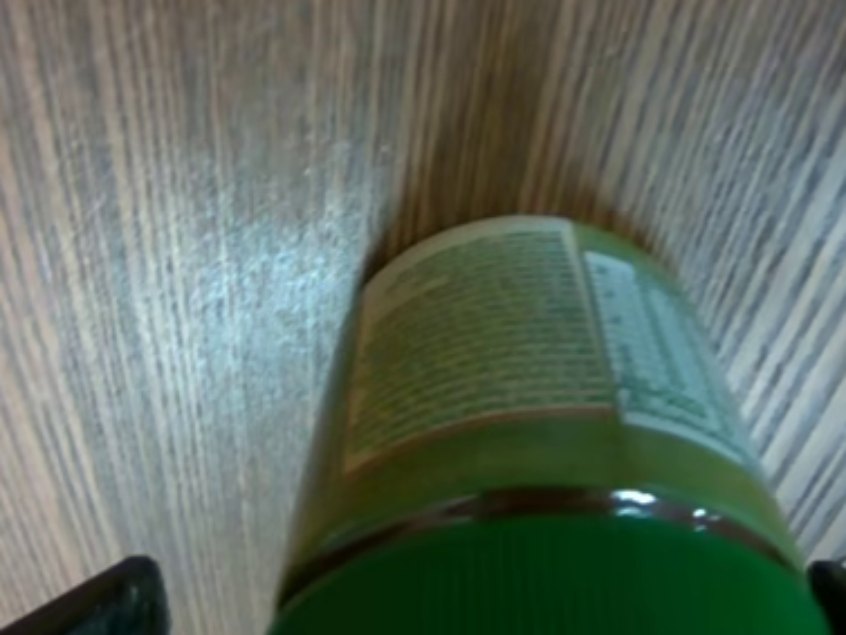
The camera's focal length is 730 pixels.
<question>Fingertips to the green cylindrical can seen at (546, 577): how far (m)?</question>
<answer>About 0.034 m.</answer>
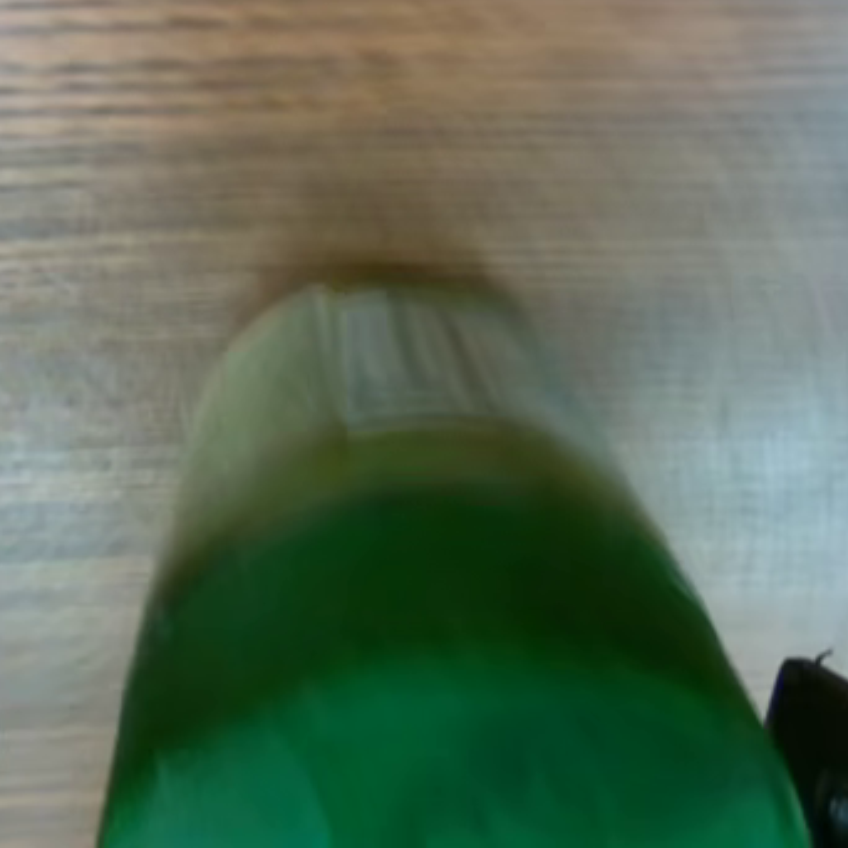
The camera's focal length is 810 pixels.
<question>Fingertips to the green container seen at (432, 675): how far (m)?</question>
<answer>About 0.036 m.</answer>
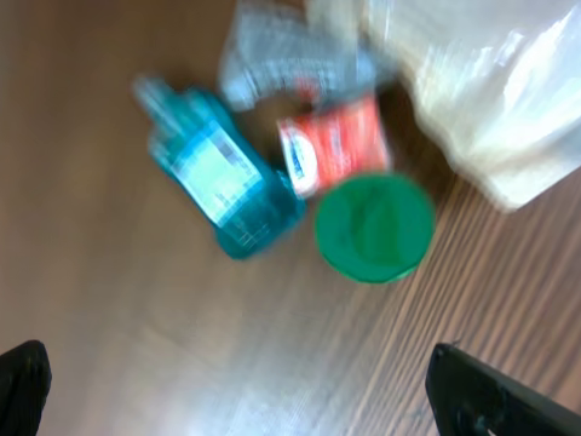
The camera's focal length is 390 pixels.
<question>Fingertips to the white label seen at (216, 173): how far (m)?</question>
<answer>About 0.215 m.</answer>
